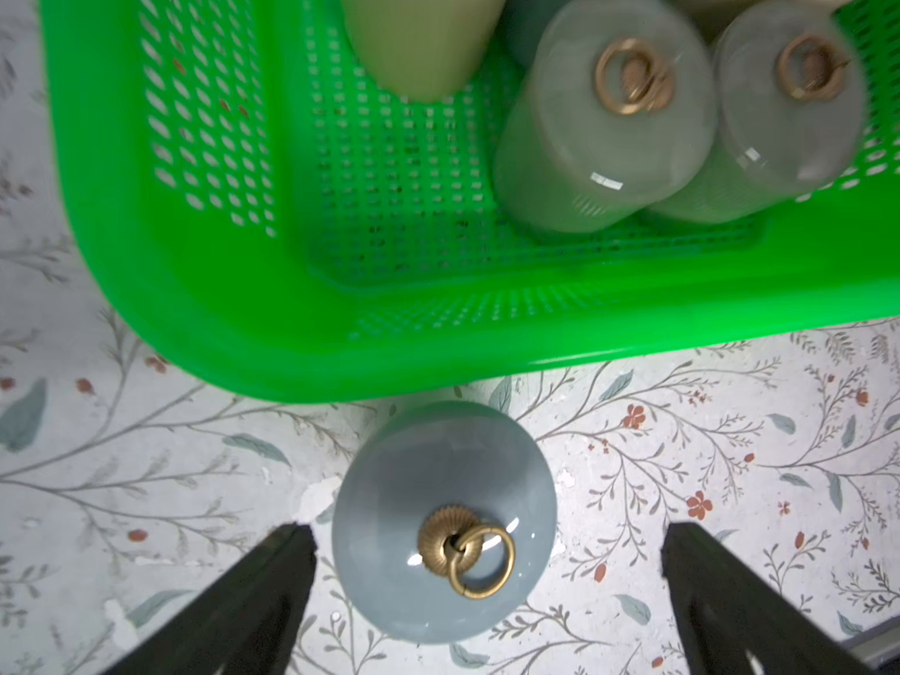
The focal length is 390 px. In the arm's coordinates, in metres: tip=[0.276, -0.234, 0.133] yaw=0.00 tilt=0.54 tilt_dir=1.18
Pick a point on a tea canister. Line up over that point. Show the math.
Tea canister: pixel (445, 522)
Where the gripper would land: (476, 489)
Error right in the picture ≈ -0.010 m
Error up in the picture ≈ -0.008 m
Picture right, in the arm's axes = (cos(yaw), sin(yaw)) = (cos(0.00), sin(0.00)) = (1.000, 0.000)
Picture up, in the arm's axes = (-sin(yaw), cos(yaw)) = (0.000, 1.000)
Move = error right × picture right + error up × picture up = -0.010 × (1.000, 0.000) + (-0.008) × (0.000, 1.000) = (-0.010, -0.008) m
New position = tip + move = (0.276, -0.234) + (-0.010, -0.008) = (0.266, -0.242) m
Distance to move = √((-0.010)² + (-0.008)²) = 0.013 m
Lined up before moving (within 0.02 m)? 0.013 < 0.02, so yes
